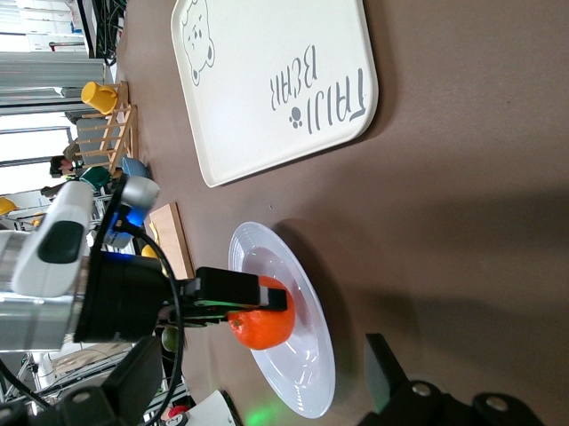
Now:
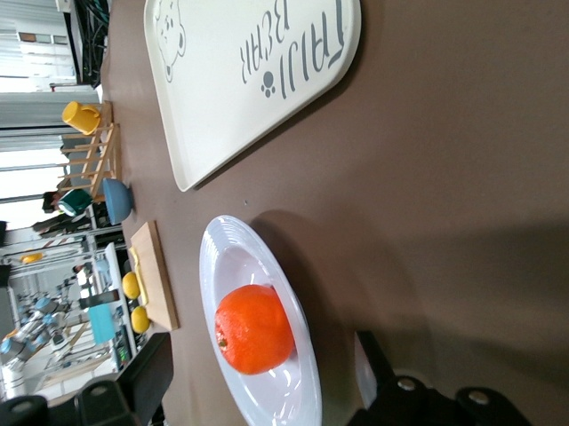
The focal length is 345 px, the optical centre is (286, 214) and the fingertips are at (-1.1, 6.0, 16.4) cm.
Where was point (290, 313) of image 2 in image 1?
[310, 303]
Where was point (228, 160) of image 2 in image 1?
[256, 171]
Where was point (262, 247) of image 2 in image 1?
[287, 251]
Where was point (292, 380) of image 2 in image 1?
[310, 355]
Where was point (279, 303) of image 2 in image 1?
[301, 295]
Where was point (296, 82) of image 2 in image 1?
[321, 124]
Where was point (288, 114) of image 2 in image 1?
[313, 148]
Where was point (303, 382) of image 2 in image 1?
[319, 358]
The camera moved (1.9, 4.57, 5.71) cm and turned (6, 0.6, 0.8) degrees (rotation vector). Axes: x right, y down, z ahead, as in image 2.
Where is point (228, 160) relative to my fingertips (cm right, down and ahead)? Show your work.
Same point in image 1: (256, 171)
Lens distortion: small
Without the rotation = (256, 171) rotated by (-6, -0.6, -0.8) degrees = (252, 208)
Disparity in y = 208 - 160 = 48 px
Pixels from centre = 208 - 214 = -6 px
Depth = (focal length × move down - pixels from centre × move ahead) / disparity = (345 × 4.57 - (-6) × 5.71) / 48 = (1576.65 - (-34.26)) / 48 = 1610.91 / 48 = 33.6 cm
Right of the camera = (x - centre x) × depth / focal length = (228 - 286) × 33.6 / 345 = -5.6 cm
Down from the camera = (y - centre y) × depth / focal length = (160 - 214) × 33.6 / 345 = -5.3 cm
From the fingertips = (right, down, depth) - fingertips = (-5.6, -5.3, 33.6) - (-1.1, 6.0, 16.4) = (-4.5, -11.3, 17.2) cm
Between the fingers? no
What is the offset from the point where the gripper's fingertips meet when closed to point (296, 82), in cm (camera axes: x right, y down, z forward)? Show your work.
Same point in image 1: (321, 124)
Lens distortion: small
Without the rotation = (321, 124) rotated by (-6, -0.6, -0.8) degrees = (316, 161)
Disparity in y = 161 - 82 = 79 px
Pixels from centre = 161 - 214 = -53 px
Depth = (focal length × move down - pixels from centre × move ahead) / disparity = (345 × 4.57 - (-53) × 5.71) / 79 = (1576.65 - (-302.63)) / 79 = 1879.28 / 79 = 23.8 cm
Right of the camera = (x - centre x) × depth / focal length = (296 - 286) × 23.8 / 345 = 0.7 cm
Down from the camera = (y - centre y) × depth / focal length = (82 - 214) × 23.8 / 345 = -9.1 cm
From the fingertips = (right, down, depth) - fingertips = (0.7, -9.1, 23.8) - (-1.1, 6.0, 16.4) = (1.8, -15.1, 7.4) cm
Between the fingers? no
